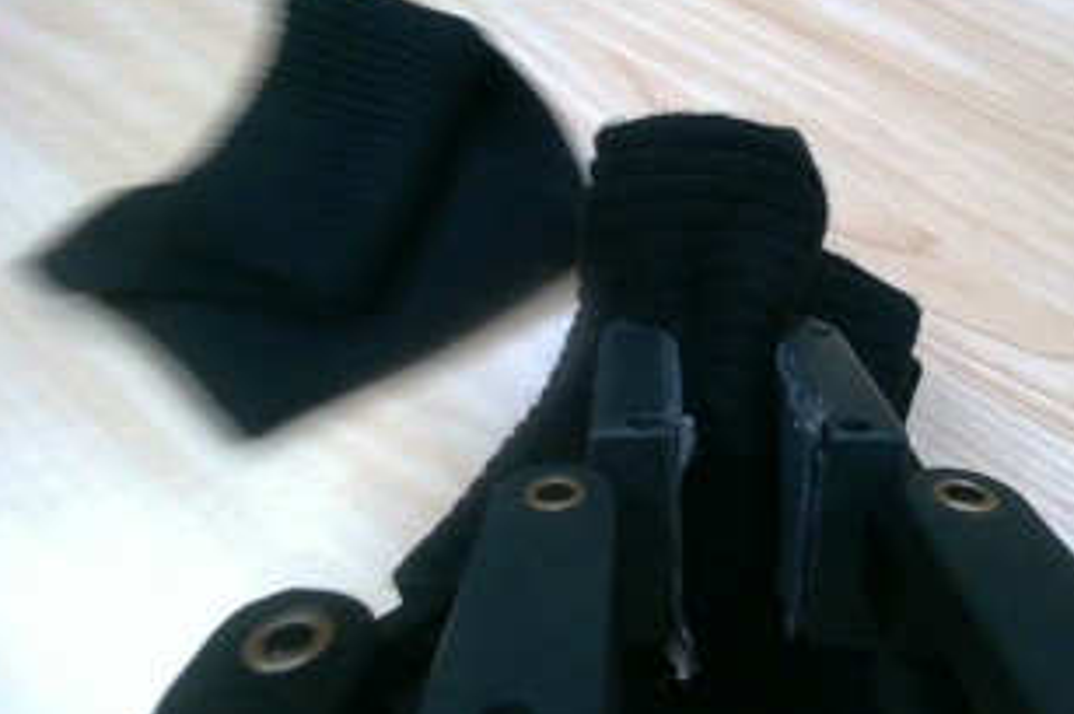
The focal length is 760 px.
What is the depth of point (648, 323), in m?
0.096
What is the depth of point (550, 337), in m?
0.167
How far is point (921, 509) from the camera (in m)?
0.067
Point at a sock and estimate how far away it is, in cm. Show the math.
Pixel: (369, 218)
Edge pixels: (203, 382), (485, 48)
Apparent span = sqrt((485 - 203)^2 + (382 - 48)^2) = 437 px
True span: about 9.4 cm
Distance = focal length * true span / apparent span = 760 * 9.4 / 437 = 16.3 cm
